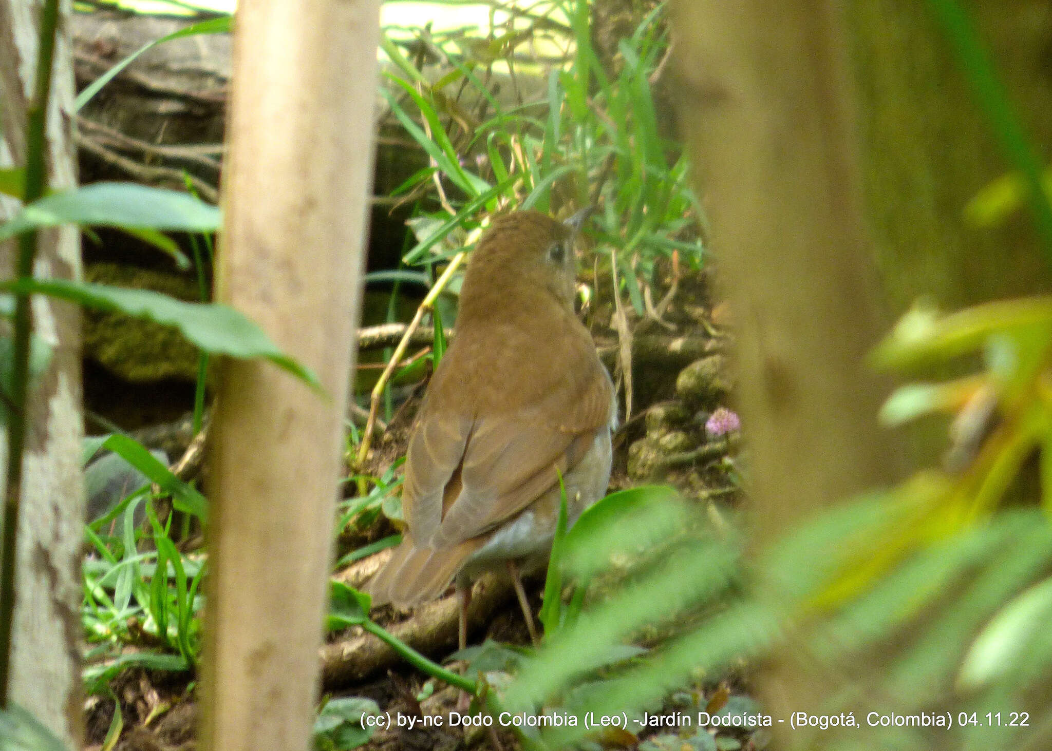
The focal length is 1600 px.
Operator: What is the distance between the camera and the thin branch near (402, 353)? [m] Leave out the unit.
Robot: 0.737
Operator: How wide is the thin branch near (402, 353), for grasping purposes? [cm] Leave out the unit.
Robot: 0.4
